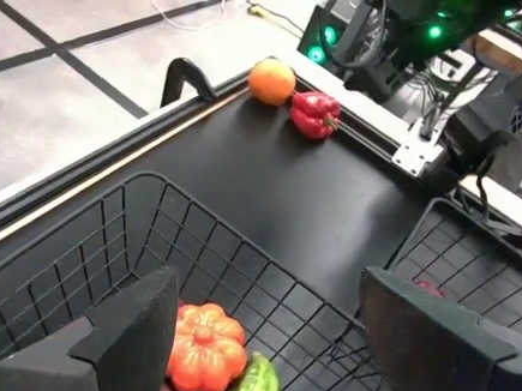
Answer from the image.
To get the tool pointing straight at the orange pumpkin @ <208, 355>, which way do I go and by how much? Use centimetres. Use a full sentence. The alignment correction needed for the orange pumpkin @ <208, 355> in the gripper's own frame is 3.7 centimetres to the left and 16.2 centimetres down.
How much further along its pointing direction must the tool tip go to reach the level of the orange pumpkin @ <208, 355>? Use centimetres. Use a full sentence. The forward distance from the fingertips along the approach axis to the orange pumpkin @ <208, 355> is 16.9 centimetres.
